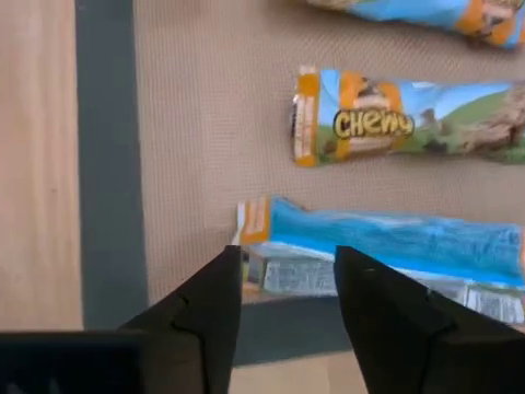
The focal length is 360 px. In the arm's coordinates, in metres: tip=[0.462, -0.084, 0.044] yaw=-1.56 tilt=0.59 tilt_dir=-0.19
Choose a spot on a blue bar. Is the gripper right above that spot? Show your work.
Blue bar: pixel (389, 241)
Going straight down, the gripper lands at: (275, 263)
Gap right in the image ~ 0.048 m
Gap up in the image ~ 0.009 m
Image right, in the arm's axes = (cos(yaw), sin(yaw)) = (cos(-1.56), sin(-1.56)) = (0.011, -1.000)
Image up, in the arm's axes = (-sin(yaw), cos(yaw)) = (1.000, 0.011)
Move = gap right * image right + gap up * image up = 0.048 * (0.011, -1.000) + 0.009 * (1.000, 0.011) = (0.010, -0.048) m
New position = tip + move = (0.462, -0.084) + (0.010, -0.048) = (0.472, -0.132) m
Length of the move = sqrt(0.010**2 + (-0.048)**2) = 0.049 m
Lined up (within 0.02 m)? 0.049 >= 0.02, so no
